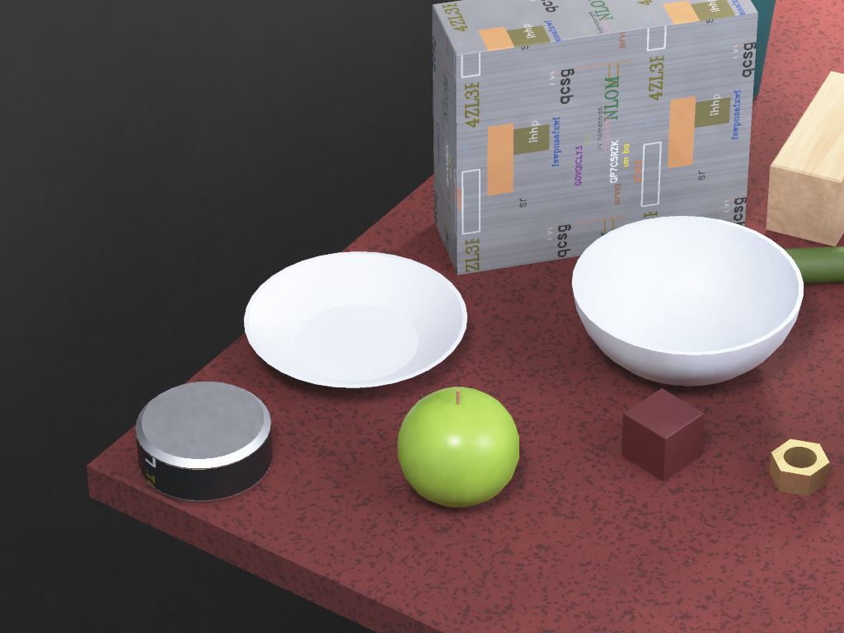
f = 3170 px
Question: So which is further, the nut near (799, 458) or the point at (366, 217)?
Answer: the point at (366, 217)

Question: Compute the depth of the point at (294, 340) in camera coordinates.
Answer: 2.10 m

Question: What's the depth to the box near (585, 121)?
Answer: 2.11 m

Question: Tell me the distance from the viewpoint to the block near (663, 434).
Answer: 1.97 m

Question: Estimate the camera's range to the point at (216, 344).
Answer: 2.66 m

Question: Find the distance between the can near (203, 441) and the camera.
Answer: 1.97 m

